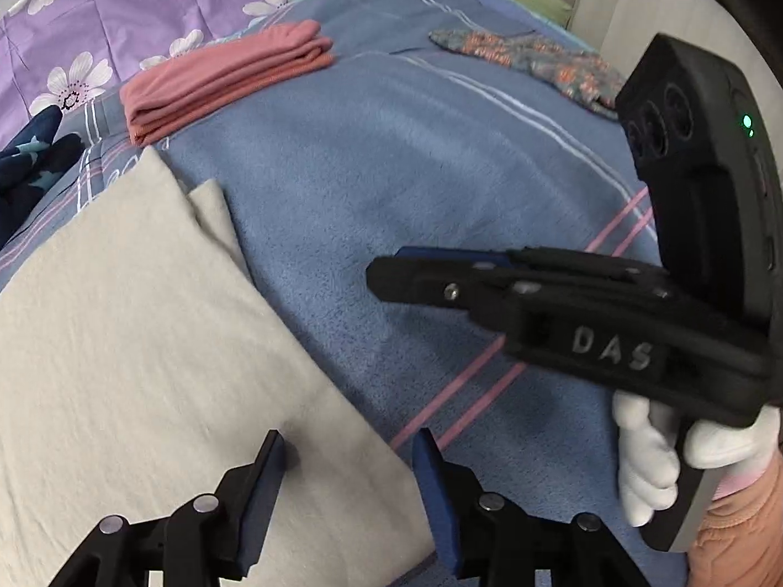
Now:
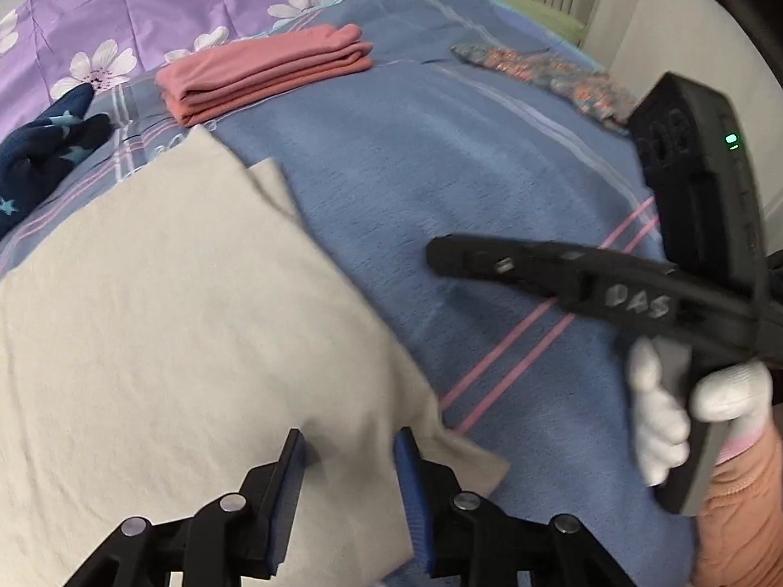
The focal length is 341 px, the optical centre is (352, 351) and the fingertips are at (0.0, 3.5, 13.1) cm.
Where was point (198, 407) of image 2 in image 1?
[143, 453]
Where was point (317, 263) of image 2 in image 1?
[249, 301]
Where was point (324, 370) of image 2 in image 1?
[255, 418]
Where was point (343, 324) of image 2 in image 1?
[274, 368]
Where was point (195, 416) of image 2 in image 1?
[140, 462]
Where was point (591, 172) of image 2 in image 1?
[577, 162]
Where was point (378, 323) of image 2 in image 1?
[310, 367]
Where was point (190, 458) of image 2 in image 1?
[138, 503]
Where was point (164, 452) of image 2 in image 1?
[117, 495]
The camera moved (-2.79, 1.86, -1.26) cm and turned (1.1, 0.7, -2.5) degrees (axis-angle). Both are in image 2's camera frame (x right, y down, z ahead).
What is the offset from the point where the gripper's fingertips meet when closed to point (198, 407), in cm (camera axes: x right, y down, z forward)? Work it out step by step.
Same point in image 1: (143, 453)
Lens distortion: too large to triangulate
Depth ≈ 12.9 cm
Right of the camera ≈ -6.3 cm
Down from the camera ≈ 2.3 cm
From the fingertips = (right, down, depth) - fingertips = (-6.3, 2.3, 12.9) - (0.0, 3.5, 13.1) = (-6.3, -1.2, -0.2) cm
Between the fingers? no
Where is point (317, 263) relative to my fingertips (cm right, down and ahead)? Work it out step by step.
Same point in image 1: (249, 301)
Lens distortion: small
With the camera's turn undone = (249, 301) rotated by (-1.1, -0.7, 2.5) degrees = (247, 303)
Disparity in x = 247 - 317 = -70 px
Pixels from centre = 247 - 352 = -105 px
Depth = (focal length · move right - pixels from centre · move ahead) / disparity = (341 · (-2.79) - (-105) · (-1.26)) / (-70) = (-951.39 - 132.3) / (-70) = -1083.69 / (-70) = 15.5 cm
Right of the camera = (x - centre x) · depth / focal length = (317 - 352) · 15.5 / 341 = -1.6 cm
Down from the camera = (y - centre y) · depth / focal length = (263 - 351) · 15.5 / 341 = -4.0 cm
From the fingertips = (right, down, depth) - fingertips = (-1.6, -4.0, 15.5) - (0.0, 3.5, 13.1) = (-1.6, -7.5, 2.4) cm
Between the fingers? no
